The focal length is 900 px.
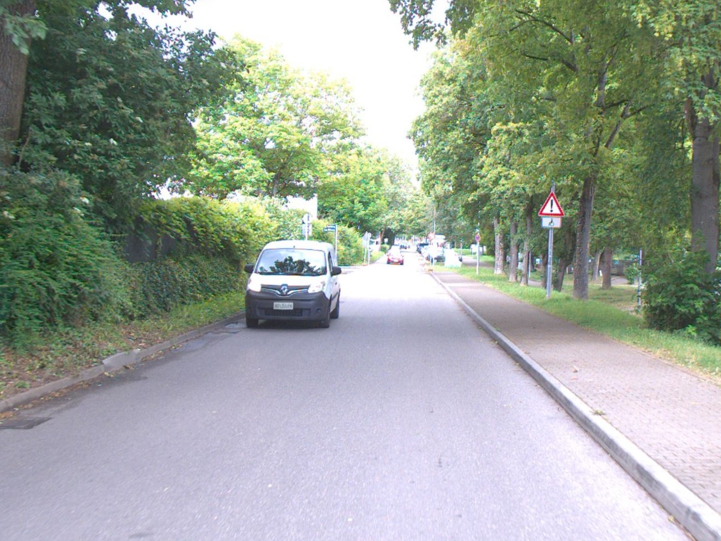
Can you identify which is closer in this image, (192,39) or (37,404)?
(37,404)

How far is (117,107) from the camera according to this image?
12.8 m

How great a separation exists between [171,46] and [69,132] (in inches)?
97.5

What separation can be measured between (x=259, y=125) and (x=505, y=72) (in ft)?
93.0

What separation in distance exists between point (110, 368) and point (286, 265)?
9.71m

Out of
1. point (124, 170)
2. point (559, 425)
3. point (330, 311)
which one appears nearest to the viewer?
point (559, 425)

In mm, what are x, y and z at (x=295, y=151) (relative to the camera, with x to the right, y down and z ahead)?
(-3958, -6978, 56038)

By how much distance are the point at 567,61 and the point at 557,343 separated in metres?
13.0

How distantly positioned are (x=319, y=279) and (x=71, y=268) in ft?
26.4

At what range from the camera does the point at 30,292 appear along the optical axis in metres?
11.2

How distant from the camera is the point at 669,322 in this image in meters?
17.4

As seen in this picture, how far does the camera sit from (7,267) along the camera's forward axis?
11032mm

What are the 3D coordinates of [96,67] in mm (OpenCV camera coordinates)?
(-3576, -2630, 12574)

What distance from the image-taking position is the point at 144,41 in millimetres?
12992

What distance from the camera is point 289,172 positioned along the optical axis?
200ft

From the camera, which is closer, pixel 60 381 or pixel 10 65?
pixel 60 381

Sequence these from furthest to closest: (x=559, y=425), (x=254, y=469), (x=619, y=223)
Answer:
1. (x=619, y=223)
2. (x=559, y=425)
3. (x=254, y=469)

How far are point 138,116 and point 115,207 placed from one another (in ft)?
7.05

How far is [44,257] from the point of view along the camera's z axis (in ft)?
37.9

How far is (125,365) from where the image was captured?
1251cm

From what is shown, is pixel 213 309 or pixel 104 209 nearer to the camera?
pixel 104 209

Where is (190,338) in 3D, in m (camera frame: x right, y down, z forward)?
(-2.98, 1.14, 16.14)

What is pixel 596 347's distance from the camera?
13919 mm
